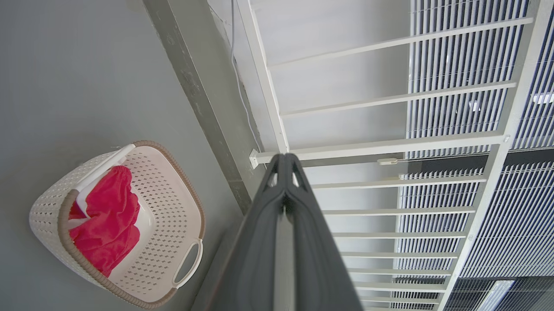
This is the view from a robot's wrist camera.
Of pixel (287,127) and the basket near (169,207), the more remote from the camera is pixel (287,127).
The z-distance from the camera to pixel (419,52) is seventy-two centimetres.
For pixel (196,214) versus pixel (81,123), the deeper object is pixel (196,214).
The camera is separated from pixel (430,261) by one hundred twenty-one centimetres.
When pixel (130,38) and pixel (458,119) are compared by camera distance, the farther is pixel (458,119).
The estimated distance from pixel (430,261) to pixel (196,214) is one hundred forty centimetres.
